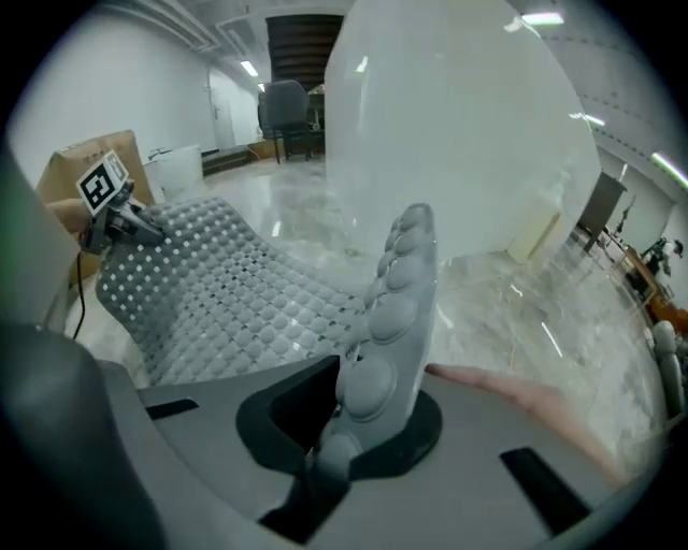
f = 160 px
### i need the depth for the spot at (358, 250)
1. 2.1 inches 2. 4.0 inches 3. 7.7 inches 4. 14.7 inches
4

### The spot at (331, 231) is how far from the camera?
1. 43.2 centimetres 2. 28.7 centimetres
1

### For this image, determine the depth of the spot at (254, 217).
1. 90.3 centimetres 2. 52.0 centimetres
2

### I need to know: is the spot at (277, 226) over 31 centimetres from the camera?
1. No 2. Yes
2

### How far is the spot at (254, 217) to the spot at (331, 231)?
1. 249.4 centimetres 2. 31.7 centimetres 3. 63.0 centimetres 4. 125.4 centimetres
2

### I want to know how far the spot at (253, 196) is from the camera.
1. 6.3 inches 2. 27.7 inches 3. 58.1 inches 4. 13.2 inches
2

